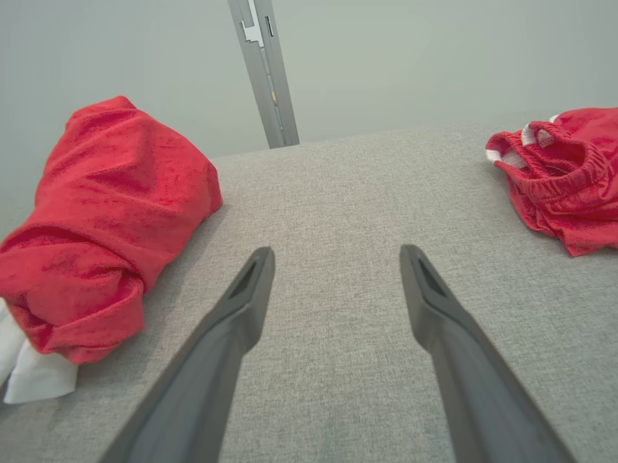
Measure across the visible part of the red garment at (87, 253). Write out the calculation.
Physical size ~ 17.1 cm
Opposite edges: (32, 343), (167, 126)
Apparent size = sqrt((167 - 32)**2 + (343 - 126)**2) = 256 px
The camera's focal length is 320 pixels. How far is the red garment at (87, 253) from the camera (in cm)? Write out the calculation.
Depth = focal length * physical size / apparent size = 320 * 17.1 / 256 = 21.4 cm
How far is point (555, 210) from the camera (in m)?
0.212
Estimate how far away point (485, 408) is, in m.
0.059
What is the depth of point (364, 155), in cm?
36.5
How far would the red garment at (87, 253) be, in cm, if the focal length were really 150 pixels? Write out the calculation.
Depth = focal length * physical size / apparent size = 150 * 17.1 / 256 = 10.0 cm
